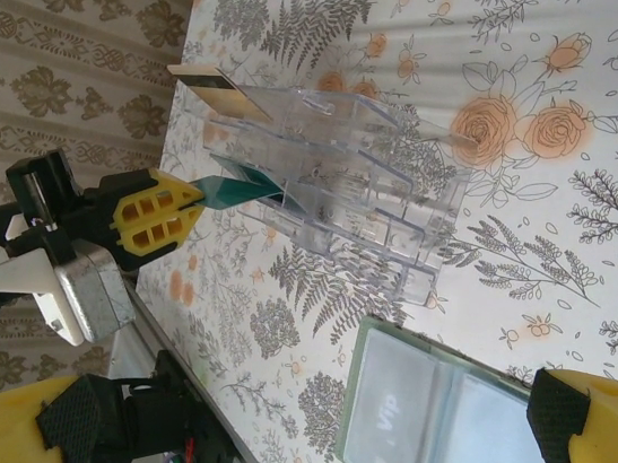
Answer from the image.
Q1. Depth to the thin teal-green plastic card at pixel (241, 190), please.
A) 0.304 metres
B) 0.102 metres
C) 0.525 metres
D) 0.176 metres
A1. A) 0.304 metres

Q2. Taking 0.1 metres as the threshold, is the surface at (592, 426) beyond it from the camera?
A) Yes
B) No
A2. B) No

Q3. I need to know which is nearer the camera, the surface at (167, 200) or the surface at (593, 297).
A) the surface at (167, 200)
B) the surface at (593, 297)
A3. B) the surface at (593, 297)

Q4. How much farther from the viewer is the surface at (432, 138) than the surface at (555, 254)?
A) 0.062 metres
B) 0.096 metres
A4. A) 0.062 metres

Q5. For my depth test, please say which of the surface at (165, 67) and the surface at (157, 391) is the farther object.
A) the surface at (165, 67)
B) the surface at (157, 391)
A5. A) the surface at (165, 67)

